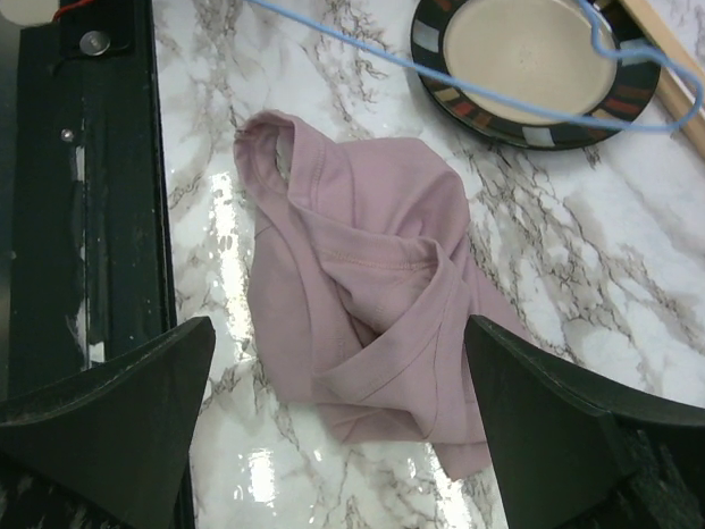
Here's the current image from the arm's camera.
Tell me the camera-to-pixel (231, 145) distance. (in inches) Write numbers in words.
Sixteen inches
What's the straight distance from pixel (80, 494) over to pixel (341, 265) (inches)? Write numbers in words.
Nine inches
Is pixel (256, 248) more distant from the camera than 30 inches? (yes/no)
No
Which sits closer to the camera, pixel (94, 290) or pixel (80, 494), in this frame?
Pixel (80, 494)
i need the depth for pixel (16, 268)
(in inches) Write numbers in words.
Fifteen inches
